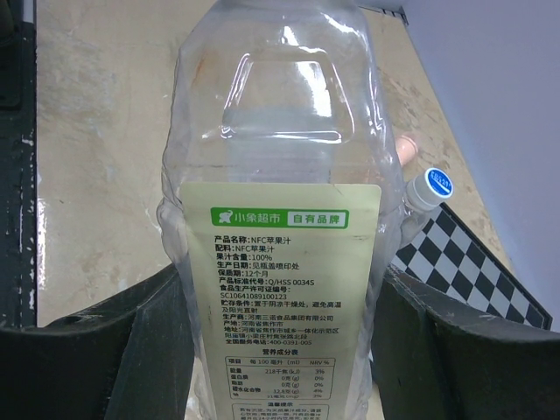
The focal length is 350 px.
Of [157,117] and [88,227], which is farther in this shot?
[157,117]

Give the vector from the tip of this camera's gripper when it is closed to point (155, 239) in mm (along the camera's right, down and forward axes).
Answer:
(-144, 9, 230)

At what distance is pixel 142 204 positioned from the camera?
388 mm

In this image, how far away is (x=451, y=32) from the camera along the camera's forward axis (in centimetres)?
72.4

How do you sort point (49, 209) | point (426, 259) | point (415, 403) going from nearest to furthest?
point (415, 403)
point (49, 209)
point (426, 259)

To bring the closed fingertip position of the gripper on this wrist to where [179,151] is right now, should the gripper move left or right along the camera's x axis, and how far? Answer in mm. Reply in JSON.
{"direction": "left", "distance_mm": 28}

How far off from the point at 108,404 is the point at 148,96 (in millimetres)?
447

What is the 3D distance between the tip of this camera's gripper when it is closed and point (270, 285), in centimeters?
4.9

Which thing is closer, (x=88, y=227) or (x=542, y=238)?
(x=88, y=227)

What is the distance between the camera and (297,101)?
0.097 meters

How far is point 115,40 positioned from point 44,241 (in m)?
0.290

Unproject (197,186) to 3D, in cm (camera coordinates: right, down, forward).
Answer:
(-2.3, -0.7, 8.7)

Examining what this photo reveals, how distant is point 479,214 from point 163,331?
2.188ft

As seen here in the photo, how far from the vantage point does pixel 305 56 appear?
0.332 feet

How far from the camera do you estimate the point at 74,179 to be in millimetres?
369

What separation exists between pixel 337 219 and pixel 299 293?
0.090 feet

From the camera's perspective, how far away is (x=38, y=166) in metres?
0.359

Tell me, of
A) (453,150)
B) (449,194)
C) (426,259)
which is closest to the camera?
(449,194)

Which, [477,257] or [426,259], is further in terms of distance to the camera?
[477,257]

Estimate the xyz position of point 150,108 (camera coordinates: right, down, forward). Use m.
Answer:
(-0.175, -0.137, 0.440)

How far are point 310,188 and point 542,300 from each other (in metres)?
0.694

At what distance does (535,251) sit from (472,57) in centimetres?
39.7

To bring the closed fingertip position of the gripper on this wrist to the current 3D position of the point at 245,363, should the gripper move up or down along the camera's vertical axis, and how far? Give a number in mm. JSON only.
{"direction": "down", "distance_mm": 34}

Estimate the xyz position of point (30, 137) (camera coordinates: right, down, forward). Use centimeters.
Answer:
(-27.6, -8.3, 36.5)

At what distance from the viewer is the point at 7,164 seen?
0.345m

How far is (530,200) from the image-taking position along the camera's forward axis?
23.99 inches

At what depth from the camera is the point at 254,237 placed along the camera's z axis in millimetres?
93
